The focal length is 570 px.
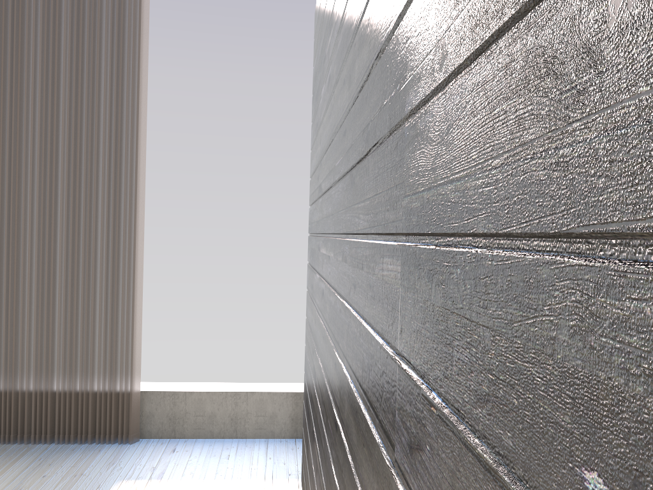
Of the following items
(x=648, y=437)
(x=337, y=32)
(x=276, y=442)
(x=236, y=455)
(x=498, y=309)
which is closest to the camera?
(x=648, y=437)

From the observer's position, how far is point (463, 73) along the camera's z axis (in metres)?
0.43

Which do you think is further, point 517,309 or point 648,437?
point 517,309

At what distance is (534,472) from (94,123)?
3.07 m

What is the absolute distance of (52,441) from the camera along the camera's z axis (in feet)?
9.74

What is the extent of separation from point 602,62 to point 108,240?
9.88 ft

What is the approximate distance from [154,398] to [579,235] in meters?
3.12

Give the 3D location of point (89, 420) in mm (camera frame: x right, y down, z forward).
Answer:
(-1244, 923, 2970)

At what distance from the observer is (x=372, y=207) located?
804 mm

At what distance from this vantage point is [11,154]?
9.55 ft

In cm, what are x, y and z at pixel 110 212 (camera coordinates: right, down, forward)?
(-113, -17, 297)

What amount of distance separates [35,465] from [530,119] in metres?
3.03

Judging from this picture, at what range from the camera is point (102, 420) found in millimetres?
2973

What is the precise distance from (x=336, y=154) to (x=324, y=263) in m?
0.37

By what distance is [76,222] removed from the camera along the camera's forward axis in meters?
2.94

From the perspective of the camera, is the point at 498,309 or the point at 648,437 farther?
the point at 498,309

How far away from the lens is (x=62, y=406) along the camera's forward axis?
9.70 feet

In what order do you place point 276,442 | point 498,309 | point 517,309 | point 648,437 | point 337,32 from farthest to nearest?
point 276,442
point 337,32
point 498,309
point 517,309
point 648,437

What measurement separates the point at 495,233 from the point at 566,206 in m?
0.09

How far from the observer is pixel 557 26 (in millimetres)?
273

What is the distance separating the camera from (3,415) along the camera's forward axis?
293 cm

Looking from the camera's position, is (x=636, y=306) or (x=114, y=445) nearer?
(x=636, y=306)

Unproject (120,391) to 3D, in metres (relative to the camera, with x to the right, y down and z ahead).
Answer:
(-1.08, 0.77, 2.98)
